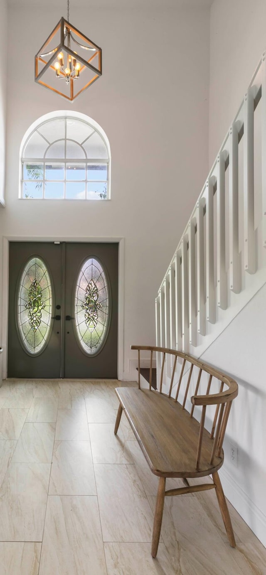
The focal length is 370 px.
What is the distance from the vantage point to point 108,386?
494 cm

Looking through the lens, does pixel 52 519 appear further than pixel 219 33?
No

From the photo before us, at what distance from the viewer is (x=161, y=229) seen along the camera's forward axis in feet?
17.5

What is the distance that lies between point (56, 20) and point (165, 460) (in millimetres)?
6060

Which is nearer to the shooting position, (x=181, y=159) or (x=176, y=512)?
(x=176, y=512)

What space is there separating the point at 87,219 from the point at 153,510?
3985 millimetres

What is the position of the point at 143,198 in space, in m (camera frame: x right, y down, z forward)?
(0.15, -1.29, 5.33)

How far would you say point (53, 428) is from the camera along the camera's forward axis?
10.9ft

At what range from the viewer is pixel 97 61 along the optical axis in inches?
208

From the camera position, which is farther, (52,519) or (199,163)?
(199,163)

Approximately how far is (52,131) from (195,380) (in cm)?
451

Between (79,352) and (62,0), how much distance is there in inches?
198

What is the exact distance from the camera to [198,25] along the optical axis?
544cm

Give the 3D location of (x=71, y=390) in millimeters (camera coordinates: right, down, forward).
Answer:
(-789, 1321, 4680)

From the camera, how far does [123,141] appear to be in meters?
5.33

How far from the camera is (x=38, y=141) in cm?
555

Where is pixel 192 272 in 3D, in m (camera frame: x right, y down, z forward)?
(0.43, -0.11, 2.65)

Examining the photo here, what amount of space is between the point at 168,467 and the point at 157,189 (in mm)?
4268

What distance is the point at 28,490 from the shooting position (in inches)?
91.0

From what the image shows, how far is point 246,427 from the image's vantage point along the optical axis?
1.98 m

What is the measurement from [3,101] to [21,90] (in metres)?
0.35
